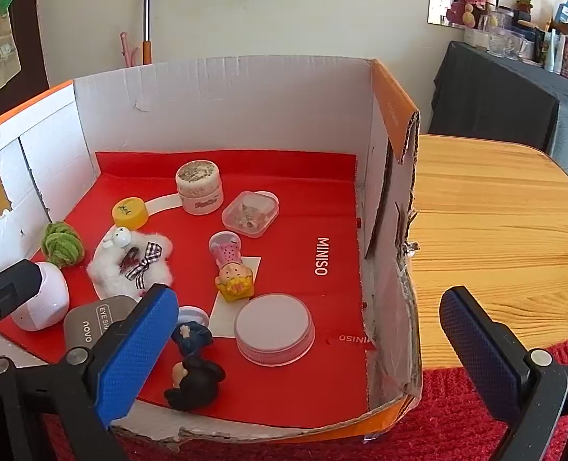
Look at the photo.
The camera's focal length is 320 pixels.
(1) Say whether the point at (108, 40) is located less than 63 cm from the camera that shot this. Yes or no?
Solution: No
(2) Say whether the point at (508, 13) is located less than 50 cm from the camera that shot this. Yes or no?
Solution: No
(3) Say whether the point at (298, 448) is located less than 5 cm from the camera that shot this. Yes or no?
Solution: No
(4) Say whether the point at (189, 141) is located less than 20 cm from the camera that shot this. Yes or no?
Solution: No
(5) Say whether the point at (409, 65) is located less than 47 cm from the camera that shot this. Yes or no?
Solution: No
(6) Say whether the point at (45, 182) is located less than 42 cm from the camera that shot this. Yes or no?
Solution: Yes
